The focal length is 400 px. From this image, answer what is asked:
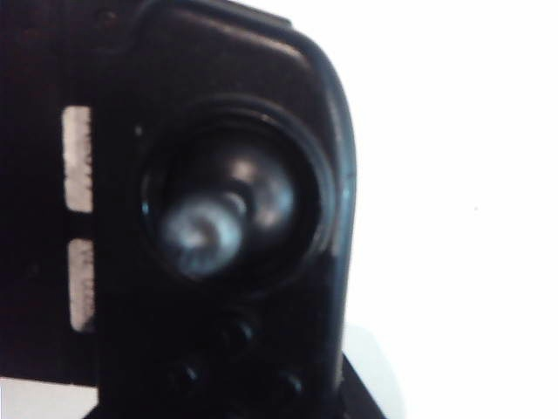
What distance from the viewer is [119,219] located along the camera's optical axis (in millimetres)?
68

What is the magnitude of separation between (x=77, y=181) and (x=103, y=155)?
0.042 ft

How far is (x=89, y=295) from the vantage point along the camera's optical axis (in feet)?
0.26

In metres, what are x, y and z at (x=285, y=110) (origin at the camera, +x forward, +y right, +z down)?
(0.061, 0.000, -0.015)

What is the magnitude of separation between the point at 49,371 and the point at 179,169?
0.184 ft

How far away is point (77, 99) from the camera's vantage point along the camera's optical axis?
0.07 m

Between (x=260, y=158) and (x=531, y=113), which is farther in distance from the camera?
(x=531, y=113)

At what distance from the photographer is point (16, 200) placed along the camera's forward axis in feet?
0.26

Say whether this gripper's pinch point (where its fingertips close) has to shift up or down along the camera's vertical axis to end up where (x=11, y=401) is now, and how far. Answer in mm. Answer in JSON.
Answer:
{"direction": "down", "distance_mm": 25}

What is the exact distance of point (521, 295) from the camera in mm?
103

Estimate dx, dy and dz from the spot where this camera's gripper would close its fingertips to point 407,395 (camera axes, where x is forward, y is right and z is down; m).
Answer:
(0.019, 0.044, 0.017)

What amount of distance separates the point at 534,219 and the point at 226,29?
85 mm

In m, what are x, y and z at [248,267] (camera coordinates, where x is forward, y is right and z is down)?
(0.066, -0.006, 0.010)

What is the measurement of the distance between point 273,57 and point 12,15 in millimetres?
49

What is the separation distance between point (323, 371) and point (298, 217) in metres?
0.03

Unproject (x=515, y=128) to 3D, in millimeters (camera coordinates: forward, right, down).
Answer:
(94, 54, -19)

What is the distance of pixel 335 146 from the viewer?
61mm

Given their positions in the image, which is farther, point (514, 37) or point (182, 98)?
point (514, 37)

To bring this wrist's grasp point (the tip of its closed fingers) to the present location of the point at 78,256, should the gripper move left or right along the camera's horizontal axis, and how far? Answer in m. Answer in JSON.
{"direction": "left", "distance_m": 0.031}

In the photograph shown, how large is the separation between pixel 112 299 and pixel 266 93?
45 mm

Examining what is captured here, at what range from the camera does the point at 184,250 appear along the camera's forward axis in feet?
0.21

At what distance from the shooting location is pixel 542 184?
0.10 m

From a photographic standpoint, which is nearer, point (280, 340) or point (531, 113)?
point (280, 340)

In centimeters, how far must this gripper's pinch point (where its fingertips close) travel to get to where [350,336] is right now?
3.3

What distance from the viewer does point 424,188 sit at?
100 millimetres
